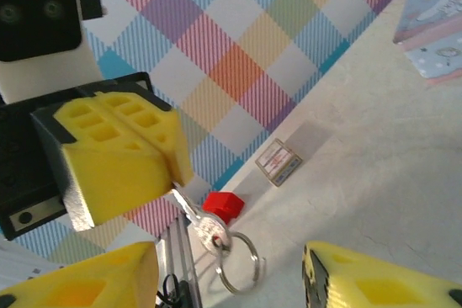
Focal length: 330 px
Does a move to the right take the gripper toward the tin at <438, 15>? Answer yes or no.
Answer: Yes.
For the gripper to move toward the tin at <438, 15>, is the correct image-space direction up or down?
Answer: Up.
